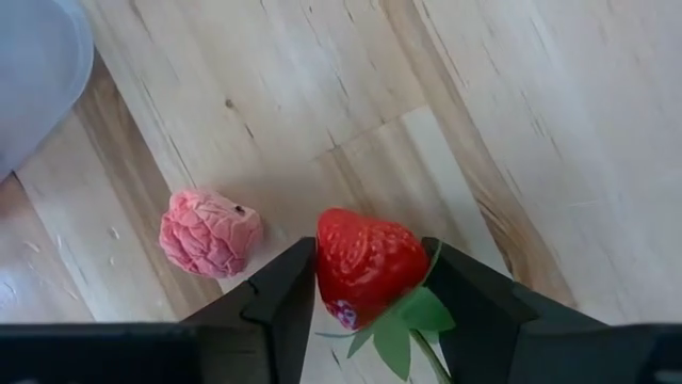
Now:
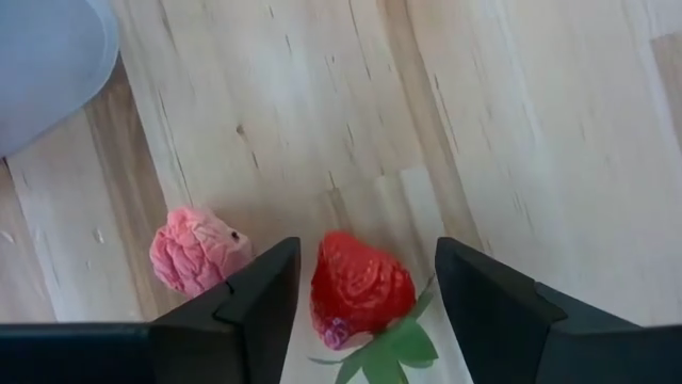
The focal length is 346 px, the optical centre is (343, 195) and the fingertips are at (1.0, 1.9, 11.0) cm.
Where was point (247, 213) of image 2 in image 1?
[251, 186]
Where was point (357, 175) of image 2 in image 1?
[356, 128]
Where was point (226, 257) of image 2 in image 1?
[232, 231]
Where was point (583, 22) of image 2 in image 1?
out of view
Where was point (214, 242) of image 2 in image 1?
[218, 218]
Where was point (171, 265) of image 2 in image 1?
[180, 247]
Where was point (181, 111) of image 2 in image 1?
[167, 94]
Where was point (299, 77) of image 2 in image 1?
[279, 36]
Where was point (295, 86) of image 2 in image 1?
[277, 48]
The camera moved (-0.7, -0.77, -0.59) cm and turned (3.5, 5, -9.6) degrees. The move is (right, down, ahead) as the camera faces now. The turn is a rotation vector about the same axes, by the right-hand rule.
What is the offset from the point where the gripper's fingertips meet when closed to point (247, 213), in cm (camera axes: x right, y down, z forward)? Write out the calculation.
Match in image 1: (251, 186)
Lens distortion: small
With the camera's turn undone = (251, 186) rotated by (-3.5, -5, 9.6) degrees = (219, 189)
Disparity in x = 219 - 247 = -28 px
Pixels from centre = 219 - 343 = -124 px
Depth = (focal length * move right - pixels from centre * move ahead) / disparity = (346 * (-0.7) - (-124) * (-0.59)) / (-28) = (-242.2 - 73.16) / (-28) = -315.36 / (-28) = 11.3 cm
Right of the camera = (x - centre x) * depth / focal length = (247 - 343) * 11.3 / 346 = -3.1 cm
Down from the camera = (y - centre y) * depth / focal length = (213 - 195) * 11.3 / 346 = 0.6 cm
Offset = (right, down, depth) - fingertips = (-3.1, 0.6, 11.3) - (1.0, 1.9, 11.0) = (-4.1, -1.3, 0.3) cm
Between the fingers? maybe
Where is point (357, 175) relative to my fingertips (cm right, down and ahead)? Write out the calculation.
Match in image 1: (356, 128)
Lens distortion: small
With the camera's turn undone = (356, 128) rotated by (-3.5, -5, 9.6) degrees = (335, 150)
Disparity in y = 150 - 175 = -25 px
Pixels from centre = 150 - 195 = -45 px
Depth = (focal length * move down - pixels from centre * move ahead) / disparity = (346 * (-0.77) - (-45) * (-0.59)) / (-25) = (-266.42 - 26.55) / (-25) = -292.97 / (-25) = 11.7 cm
Right of the camera = (x - centre x) * depth / focal length = (357 - 343) * 11.7 / 346 = 0.5 cm
Down from the camera = (y - centre y) * depth / focal length = (175 - 195) * 11.7 / 346 = -0.7 cm
Offset = (right, down, depth) - fingertips = (0.5, -0.7, 11.7) - (1.0, 1.9, 11.0) = (-0.5, -2.6, 0.7) cm
Between the fingers? no
